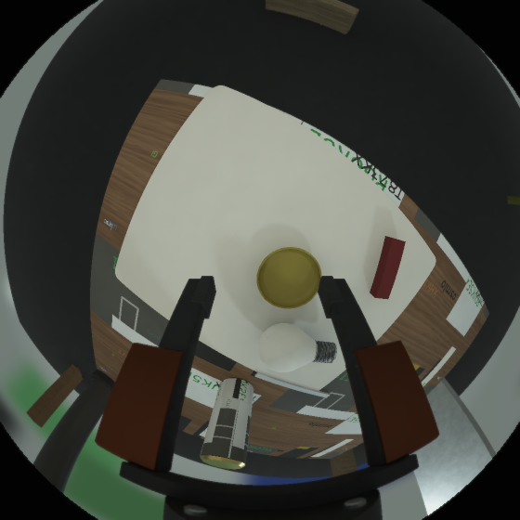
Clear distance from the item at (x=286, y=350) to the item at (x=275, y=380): 5.4 cm
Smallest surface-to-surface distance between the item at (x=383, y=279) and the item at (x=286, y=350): 6.8 cm
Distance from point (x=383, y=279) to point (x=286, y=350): 12.7 cm
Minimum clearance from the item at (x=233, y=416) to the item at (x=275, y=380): 1.8 cm
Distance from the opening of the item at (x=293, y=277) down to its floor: 0.8 cm
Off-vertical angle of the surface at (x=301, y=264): 90°
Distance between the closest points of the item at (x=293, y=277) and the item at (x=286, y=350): 1.6 cm
